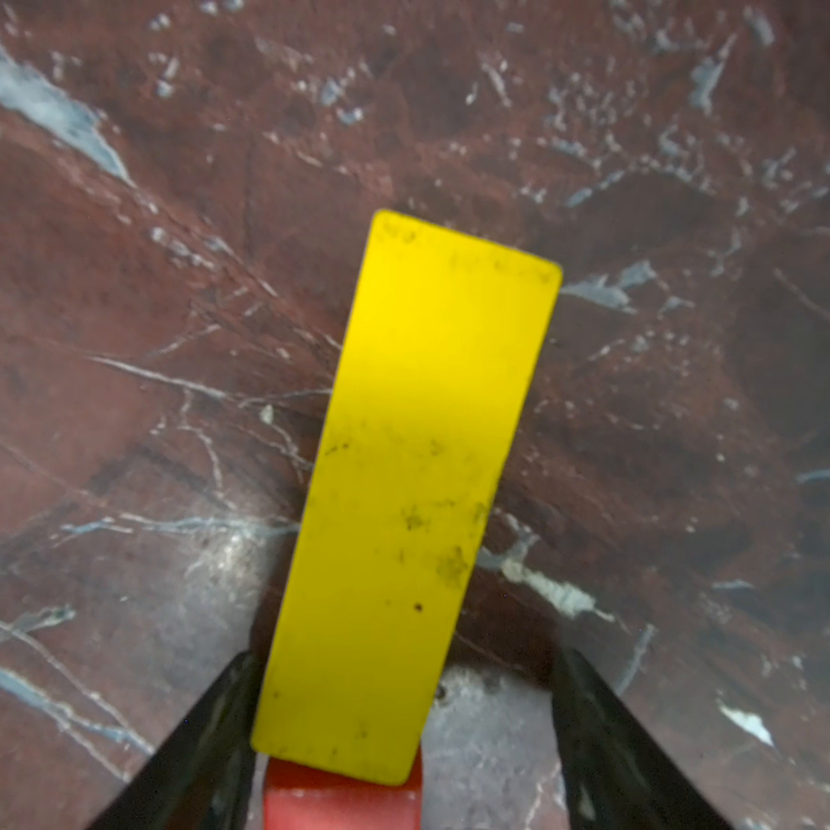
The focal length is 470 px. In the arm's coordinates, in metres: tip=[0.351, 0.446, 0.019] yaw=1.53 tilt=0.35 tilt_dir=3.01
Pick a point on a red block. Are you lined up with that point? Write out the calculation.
Red block: pixel (342, 801)
Going straight down, the gripper lands at: (409, 674)
Offset right in the image: about -0.013 m
Offset up in the image: about -0.017 m
Image right, in the arm's axes = (cos(yaw), sin(yaw)) = (cos(1.53), sin(1.53)) = (0.041, 0.999)
Image up, in the arm's axes = (-sin(yaw), cos(yaw)) = (-0.999, 0.041)
Move = offset right * image right + offset up * image up = -0.013 * (0.041, 0.999) + (-0.017) * (-0.999, 0.041) = (0.016, -0.014) m
Target = tip + move = (0.351, 0.446) + (0.016, -0.014) = (0.367, 0.432) m
Distance to move = sqrt(0.016^2 + (-0.014)^2) = 0.021 m
Lined up (within 0.02 m)? 0.021 >= 0.02, so no
